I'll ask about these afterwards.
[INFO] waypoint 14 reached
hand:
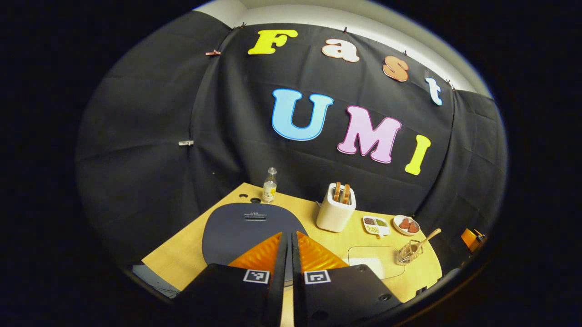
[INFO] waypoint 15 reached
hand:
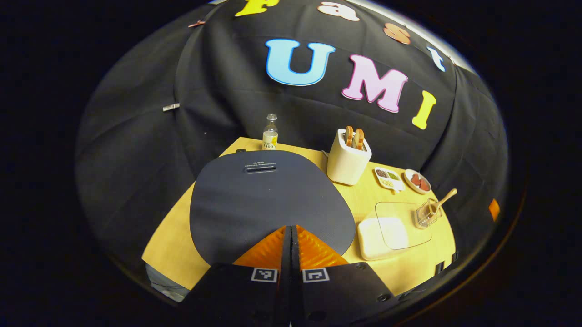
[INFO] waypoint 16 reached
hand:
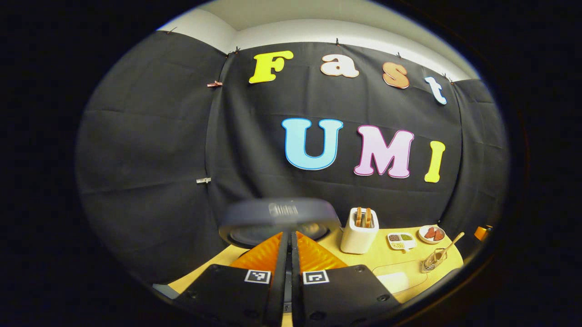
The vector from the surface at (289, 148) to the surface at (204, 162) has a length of fifty-five centimetres.
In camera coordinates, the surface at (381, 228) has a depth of sixty-eight centimetres.
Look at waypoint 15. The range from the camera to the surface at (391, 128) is sixty-four centimetres.
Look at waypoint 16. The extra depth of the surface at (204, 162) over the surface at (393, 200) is fifteen centimetres.
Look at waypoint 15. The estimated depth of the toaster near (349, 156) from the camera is forty-seven centimetres.
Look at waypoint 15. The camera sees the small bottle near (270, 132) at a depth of fifty-eight centimetres.
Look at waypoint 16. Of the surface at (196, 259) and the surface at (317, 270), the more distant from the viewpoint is the surface at (196, 259).
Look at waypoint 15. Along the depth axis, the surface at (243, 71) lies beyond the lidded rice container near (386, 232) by nineteen centimetres.
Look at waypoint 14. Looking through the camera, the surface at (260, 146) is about eighty centimetres away.
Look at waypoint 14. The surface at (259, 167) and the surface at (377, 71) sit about one hundred centimetres from each other.
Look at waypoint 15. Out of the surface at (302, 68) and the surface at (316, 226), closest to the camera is the surface at (316, 226).
